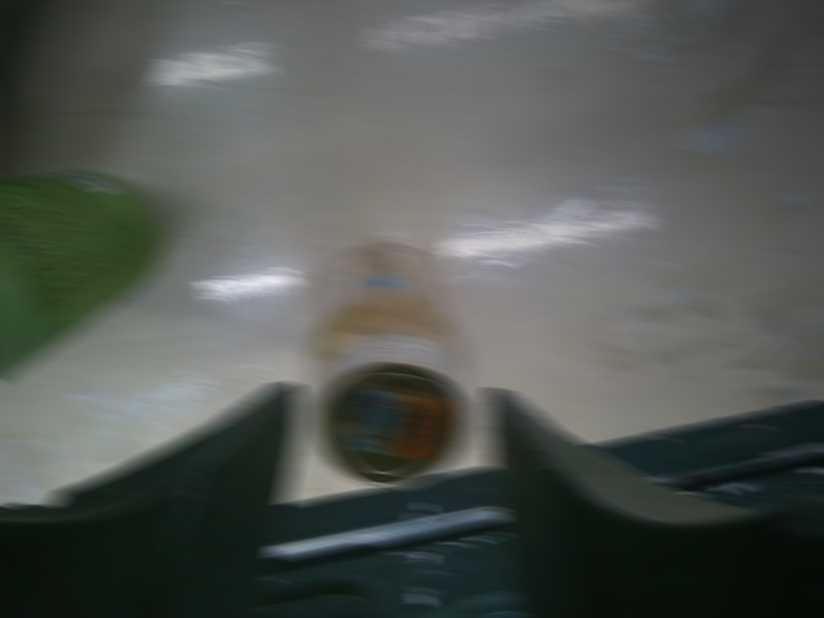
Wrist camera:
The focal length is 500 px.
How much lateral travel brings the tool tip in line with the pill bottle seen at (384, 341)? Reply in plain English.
Best guess: 0.001 m to the left.
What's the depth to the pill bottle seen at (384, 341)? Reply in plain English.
Roughly 0.131 m from the viewpoint.
